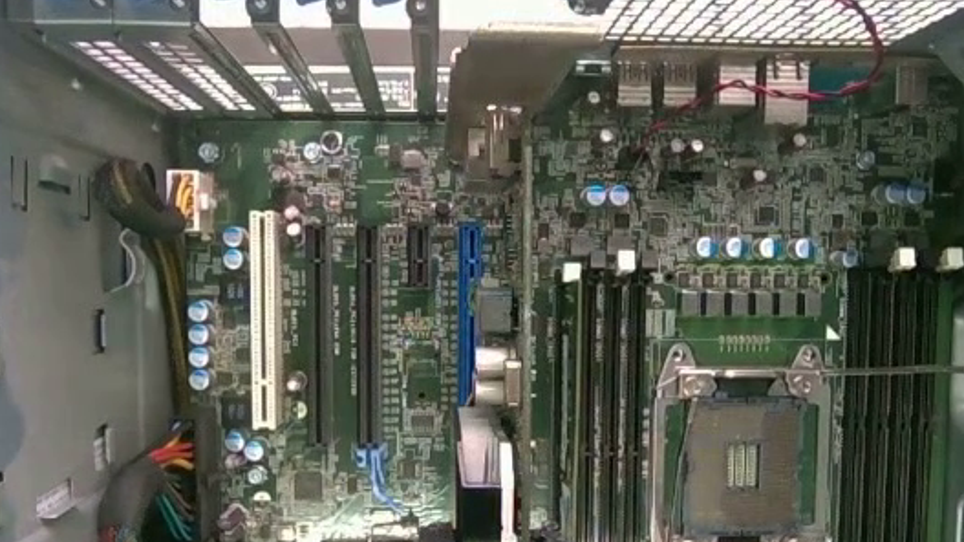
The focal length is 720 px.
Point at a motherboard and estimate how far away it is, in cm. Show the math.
Position in the image: (688, 308)
Opposite edges: (190, 373), (942, 382)
Span in pixels = √((942 − 190)² + (382 − 373)²) = 752 px
Real span ≈ 31.3 cm
Depth = focal length × real span / span in pixels = 720 × 31.3 / 752 = 30.0 cm
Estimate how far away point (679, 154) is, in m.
0.292
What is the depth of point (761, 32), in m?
0.241
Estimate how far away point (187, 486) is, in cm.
27.4
